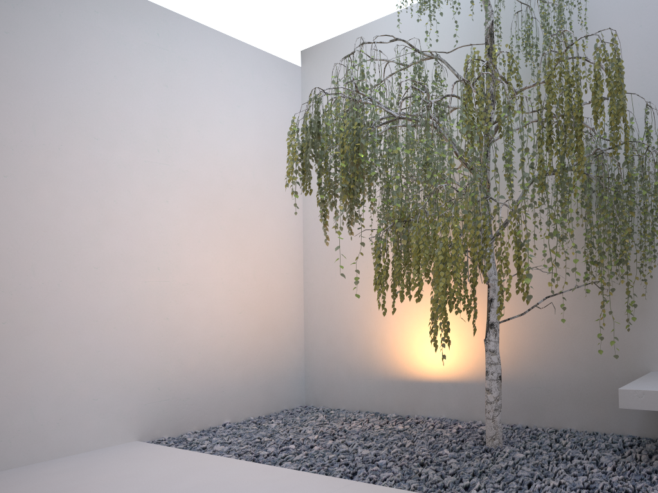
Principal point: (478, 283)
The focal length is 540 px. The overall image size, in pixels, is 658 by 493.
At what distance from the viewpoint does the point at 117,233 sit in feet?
12.3

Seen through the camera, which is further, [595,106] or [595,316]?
[595,316]

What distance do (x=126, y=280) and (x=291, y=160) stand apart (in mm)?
1898

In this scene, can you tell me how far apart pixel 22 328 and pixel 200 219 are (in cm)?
137

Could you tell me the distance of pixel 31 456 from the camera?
10.8ft

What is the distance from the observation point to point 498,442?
3.32m

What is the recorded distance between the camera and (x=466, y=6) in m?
4.19

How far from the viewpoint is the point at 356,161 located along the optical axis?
8.72ft

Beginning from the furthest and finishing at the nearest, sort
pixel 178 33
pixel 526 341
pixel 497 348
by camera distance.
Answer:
pixel 178 33 → pixel 526 341 → pixel 497 348

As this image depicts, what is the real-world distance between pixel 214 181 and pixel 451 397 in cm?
261

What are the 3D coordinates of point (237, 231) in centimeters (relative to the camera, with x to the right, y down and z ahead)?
(-205, -43, 453)

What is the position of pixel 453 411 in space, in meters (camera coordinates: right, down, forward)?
(-0.19, 1.00, 4.18)

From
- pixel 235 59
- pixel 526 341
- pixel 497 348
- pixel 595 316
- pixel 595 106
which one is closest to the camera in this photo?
pixel 595 106

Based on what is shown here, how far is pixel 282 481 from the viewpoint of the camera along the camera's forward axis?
2.74m

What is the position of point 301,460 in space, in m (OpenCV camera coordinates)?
(-1.05, 1.06, 3.23)

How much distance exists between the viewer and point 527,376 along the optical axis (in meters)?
3.86

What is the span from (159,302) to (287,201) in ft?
4.80

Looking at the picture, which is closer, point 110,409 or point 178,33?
point 110,409

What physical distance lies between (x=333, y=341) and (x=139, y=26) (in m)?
2.84

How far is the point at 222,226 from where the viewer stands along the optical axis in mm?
4412

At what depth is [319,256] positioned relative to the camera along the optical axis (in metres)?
4.99

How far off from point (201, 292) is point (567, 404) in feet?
9.68

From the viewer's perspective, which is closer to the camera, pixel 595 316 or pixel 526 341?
pixel 595 316
